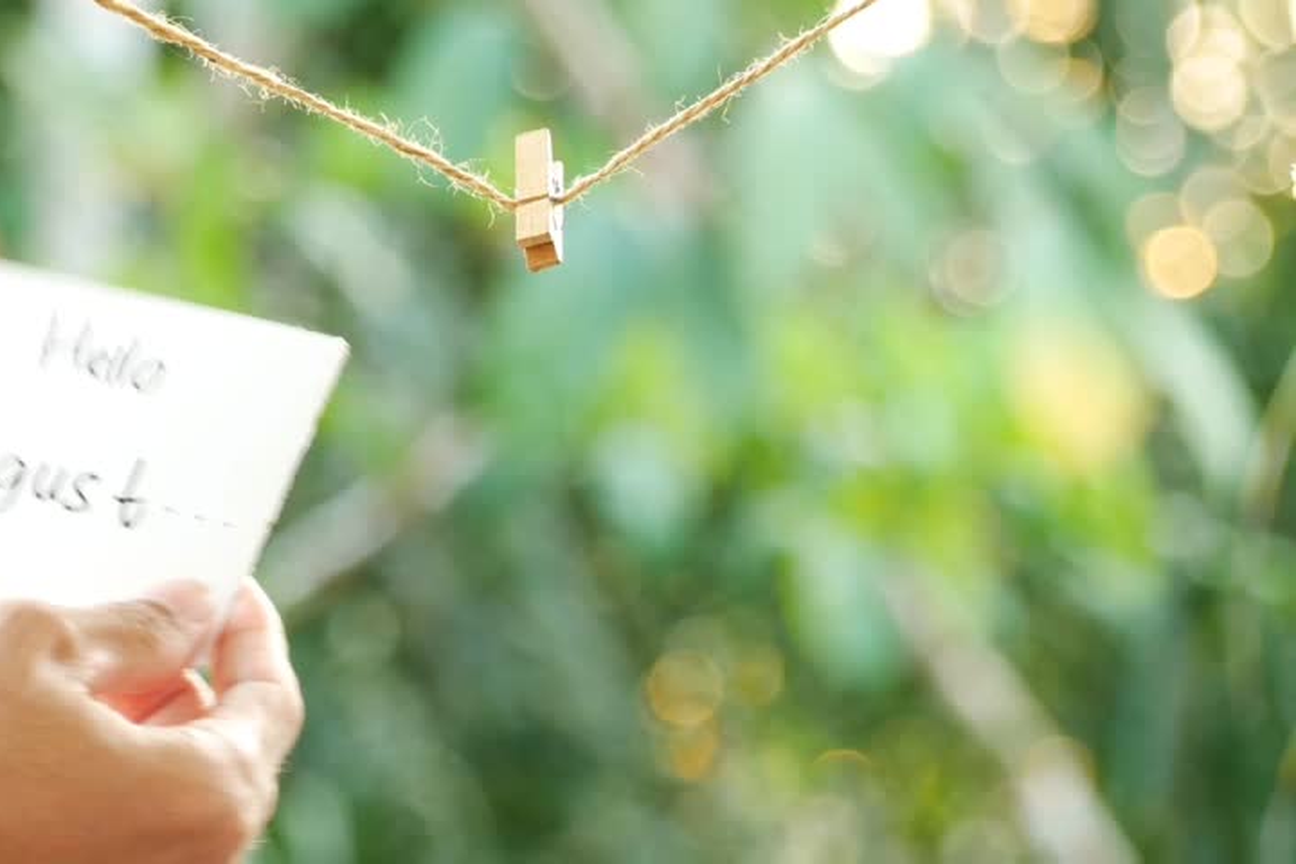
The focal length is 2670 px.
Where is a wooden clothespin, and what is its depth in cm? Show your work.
Position in the image: (539, 200)
Edge pixels: (535, 130), (542, 269)
Apparent span = √((542 - 535)² + (269 - 130)²) = 139 px
True span ≈ 3.1 cm
Depth = focal length × true span / apparent span = 2670 × 3.1 / 139 = 59.5 cm
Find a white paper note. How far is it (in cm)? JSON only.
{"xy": [71, 443], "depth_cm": 60.2}
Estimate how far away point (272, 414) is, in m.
0.598
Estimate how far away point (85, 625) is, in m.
0.568
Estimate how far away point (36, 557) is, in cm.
60.0
